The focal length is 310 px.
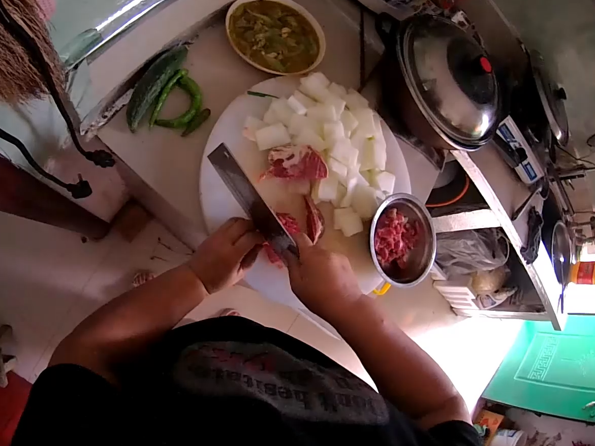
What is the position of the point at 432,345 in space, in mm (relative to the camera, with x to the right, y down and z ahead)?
(834, 756, 1688)

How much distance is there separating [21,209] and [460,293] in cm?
188.0

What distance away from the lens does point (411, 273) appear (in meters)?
0.564

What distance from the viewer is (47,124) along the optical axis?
31.5 centimetres

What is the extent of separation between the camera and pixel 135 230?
3.455ft

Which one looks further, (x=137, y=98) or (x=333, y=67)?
(x=333, y=67)

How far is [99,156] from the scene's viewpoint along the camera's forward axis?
1.335ft

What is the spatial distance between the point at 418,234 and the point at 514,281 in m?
1.211

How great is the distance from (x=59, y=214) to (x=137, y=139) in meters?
0.659

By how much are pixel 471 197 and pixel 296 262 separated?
93.0 cm

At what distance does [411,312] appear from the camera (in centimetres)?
165.8

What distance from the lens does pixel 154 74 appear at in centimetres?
40.3

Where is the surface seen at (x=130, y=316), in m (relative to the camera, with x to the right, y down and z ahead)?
(-0.181, 0.103, 0.293)

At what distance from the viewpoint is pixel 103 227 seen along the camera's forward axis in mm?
982

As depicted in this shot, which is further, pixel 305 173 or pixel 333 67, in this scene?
pixel 333 67

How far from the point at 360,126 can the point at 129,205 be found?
0.892 m

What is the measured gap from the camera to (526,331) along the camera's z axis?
6.159 feet

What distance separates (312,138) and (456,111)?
1.204 ft

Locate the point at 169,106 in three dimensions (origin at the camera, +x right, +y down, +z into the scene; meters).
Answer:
(-0.202, -0.185, 0.440)

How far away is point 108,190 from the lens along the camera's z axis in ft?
2.525
